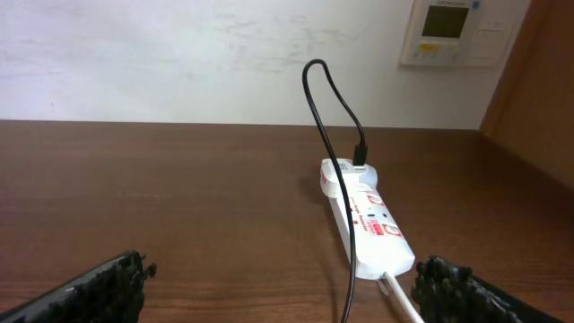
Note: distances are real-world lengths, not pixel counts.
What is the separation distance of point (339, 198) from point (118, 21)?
480mm

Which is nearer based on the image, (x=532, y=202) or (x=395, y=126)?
(x=532, y=202)

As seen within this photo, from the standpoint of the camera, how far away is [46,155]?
461 millimetres

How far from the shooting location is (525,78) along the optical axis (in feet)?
1.82

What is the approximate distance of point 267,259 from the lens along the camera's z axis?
0.31 m

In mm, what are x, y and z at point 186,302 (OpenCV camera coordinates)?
(-88, 128, 261)

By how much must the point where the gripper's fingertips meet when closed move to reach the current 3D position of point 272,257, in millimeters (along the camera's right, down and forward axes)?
(-13, 69, 217)

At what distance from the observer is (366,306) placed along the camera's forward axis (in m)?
0.27

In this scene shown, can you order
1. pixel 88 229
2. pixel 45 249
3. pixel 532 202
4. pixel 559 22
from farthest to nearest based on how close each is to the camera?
pixel 559 22, pixel 532 202, pixel 88 229, pixel 45 249

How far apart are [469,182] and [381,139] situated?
0.18 metres

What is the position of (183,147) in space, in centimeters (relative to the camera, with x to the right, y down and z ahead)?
(-17.8, -2.3, 51.4)

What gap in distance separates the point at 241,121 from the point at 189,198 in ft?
0.87

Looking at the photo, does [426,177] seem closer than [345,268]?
No

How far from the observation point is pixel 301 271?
299mm

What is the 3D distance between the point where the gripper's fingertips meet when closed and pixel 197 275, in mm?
223

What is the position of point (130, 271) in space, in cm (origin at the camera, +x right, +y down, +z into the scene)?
(-4.6, 3.3, 8.7)

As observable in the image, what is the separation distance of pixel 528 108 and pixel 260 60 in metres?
0.52

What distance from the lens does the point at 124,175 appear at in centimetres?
42.7

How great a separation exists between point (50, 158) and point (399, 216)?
1.753ft

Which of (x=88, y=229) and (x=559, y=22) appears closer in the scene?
(x=88, y=229)

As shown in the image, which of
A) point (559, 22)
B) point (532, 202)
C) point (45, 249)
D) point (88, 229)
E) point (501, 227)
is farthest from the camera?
point (559, 22)

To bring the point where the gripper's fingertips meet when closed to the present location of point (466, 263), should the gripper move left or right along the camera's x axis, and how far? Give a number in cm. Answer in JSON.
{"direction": "right", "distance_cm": 20.3}

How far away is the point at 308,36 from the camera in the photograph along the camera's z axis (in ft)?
1.79

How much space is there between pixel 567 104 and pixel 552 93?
1.34 inches

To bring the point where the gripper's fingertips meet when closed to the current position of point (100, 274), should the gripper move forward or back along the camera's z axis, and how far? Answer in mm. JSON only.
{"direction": "back", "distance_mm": 19}

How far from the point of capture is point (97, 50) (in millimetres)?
522

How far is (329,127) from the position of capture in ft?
2.08
